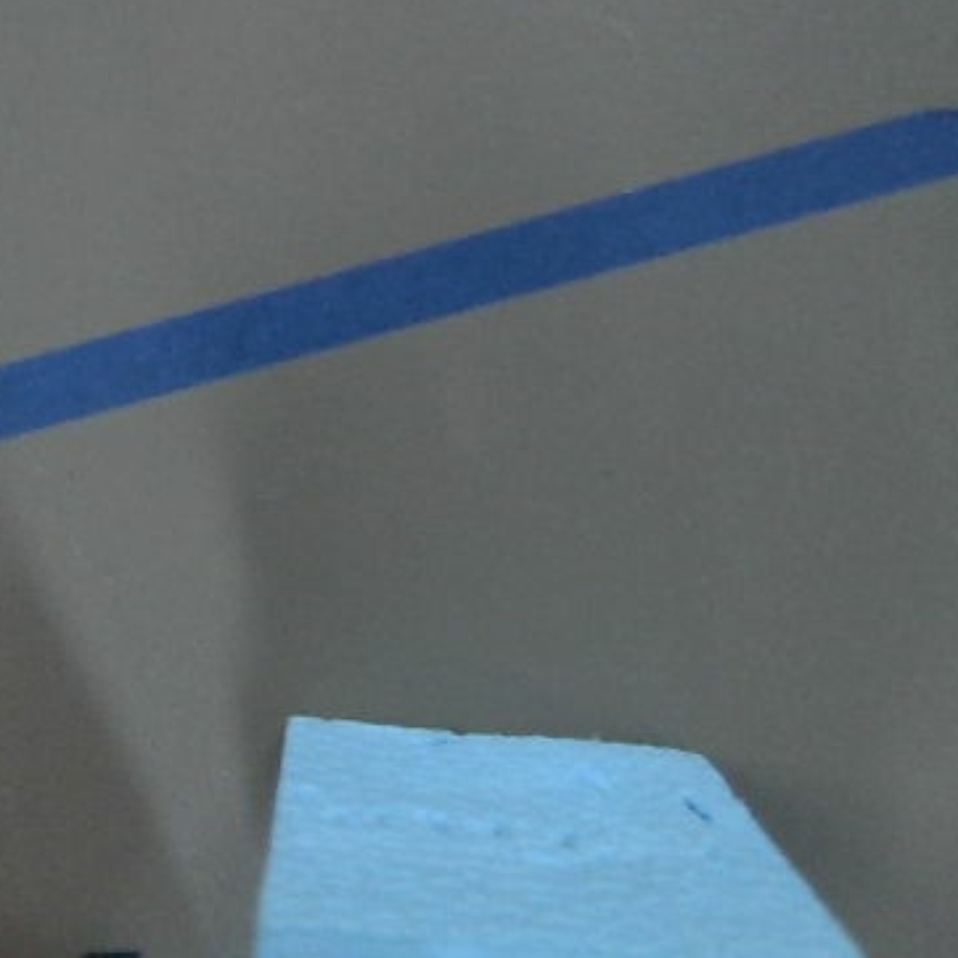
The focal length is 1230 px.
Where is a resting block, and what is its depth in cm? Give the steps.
Position in the image: (424, 845)
Endpoints: (273, 837), (766, 837)
Apparent span = 766 - 273 = 493 px
Physical span ~ 5.9 cm
Distance from the camera = focal length * physical span / apparent span = 1230 * 5.9 / 493 = 14.7 cm
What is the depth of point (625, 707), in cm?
17.3
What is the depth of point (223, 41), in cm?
16.9
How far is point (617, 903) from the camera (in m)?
0.125
